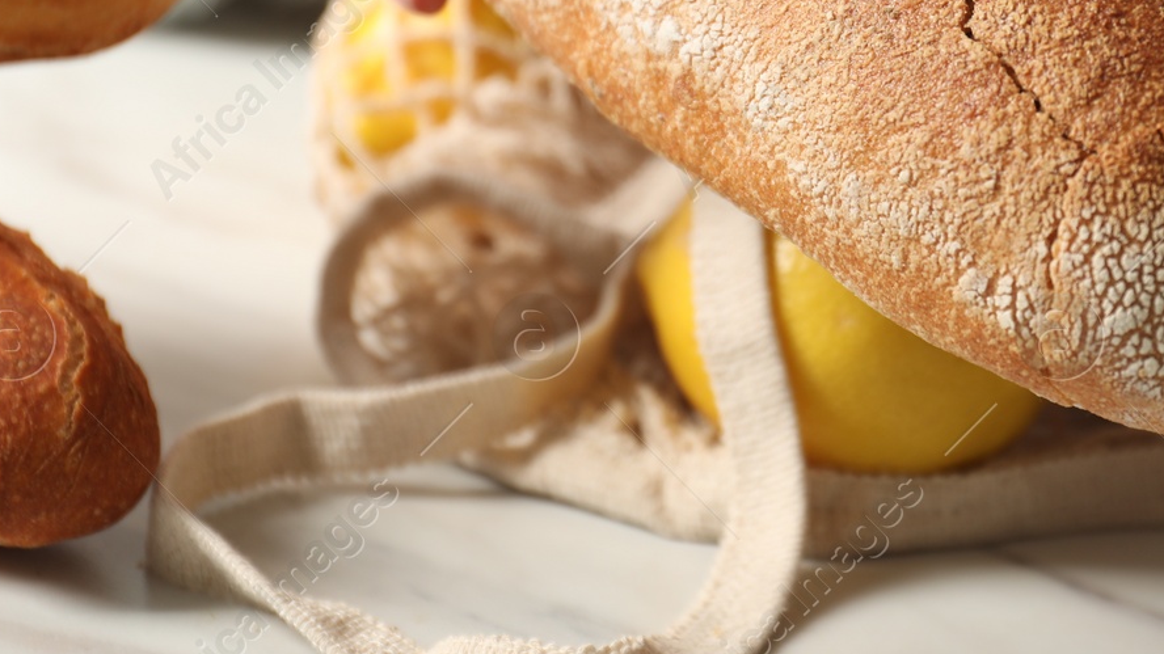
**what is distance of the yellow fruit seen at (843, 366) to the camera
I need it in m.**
The distance between the lens and the yellow fruit seen at (843, 366) is 0.448 m.

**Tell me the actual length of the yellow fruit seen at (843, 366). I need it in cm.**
The maximum extent of the yellow fruit seen at (843, 366) is roughly 8.3 cm.

